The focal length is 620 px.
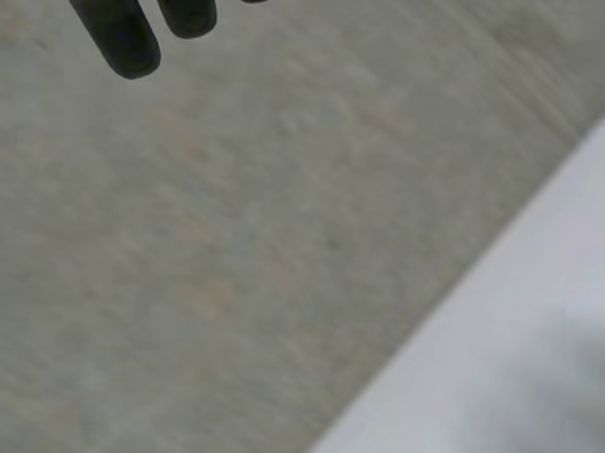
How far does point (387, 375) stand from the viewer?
49.9 centimetres

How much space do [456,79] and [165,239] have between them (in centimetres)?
27.3

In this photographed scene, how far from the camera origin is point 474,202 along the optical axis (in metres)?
0.509

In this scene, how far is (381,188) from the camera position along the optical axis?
0.507m

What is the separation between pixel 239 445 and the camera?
52.3 centimetres

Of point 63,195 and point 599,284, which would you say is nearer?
point 599,284

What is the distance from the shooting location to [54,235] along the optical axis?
0.507 metres

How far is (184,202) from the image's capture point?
0.506 metres

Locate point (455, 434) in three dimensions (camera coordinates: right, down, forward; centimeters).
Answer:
(9.2, 12.6, 36.8)

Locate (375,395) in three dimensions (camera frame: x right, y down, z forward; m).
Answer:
(0.059, 0.135, 0.493)

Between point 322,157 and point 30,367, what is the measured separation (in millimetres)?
286

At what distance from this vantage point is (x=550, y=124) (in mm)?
505

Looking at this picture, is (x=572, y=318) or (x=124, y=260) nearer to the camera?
(x=572, y=318)

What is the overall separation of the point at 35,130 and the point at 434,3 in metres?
0.336

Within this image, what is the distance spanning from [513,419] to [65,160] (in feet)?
1.248

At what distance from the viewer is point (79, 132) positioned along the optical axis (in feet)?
1.641

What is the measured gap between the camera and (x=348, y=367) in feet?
1.701

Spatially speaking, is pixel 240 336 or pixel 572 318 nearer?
pixel 572 318

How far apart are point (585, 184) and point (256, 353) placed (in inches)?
11.66

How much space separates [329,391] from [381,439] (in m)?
0.093

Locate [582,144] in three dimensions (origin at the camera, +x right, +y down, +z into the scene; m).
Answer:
(0.238, -0.069, 0.500)
